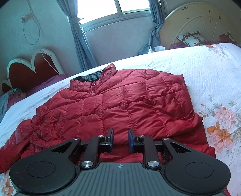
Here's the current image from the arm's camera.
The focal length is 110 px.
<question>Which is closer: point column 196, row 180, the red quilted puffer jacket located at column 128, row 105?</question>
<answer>Point column 196, row 180 is closer to the camera.</answer>
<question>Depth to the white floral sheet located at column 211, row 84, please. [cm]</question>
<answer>Close to 24.9 cm.</answer>
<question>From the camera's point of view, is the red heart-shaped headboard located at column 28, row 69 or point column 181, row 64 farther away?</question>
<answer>The red heart-shaped headboard located at column 28, row 69 is further.</answer>
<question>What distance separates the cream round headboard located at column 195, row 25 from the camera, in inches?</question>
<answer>Roughly 36.7 in.</answer>
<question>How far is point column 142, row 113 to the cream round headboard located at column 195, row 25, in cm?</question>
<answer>I'd say 154.6 cm.</answer>
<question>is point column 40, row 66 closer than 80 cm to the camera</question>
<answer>no</answer>
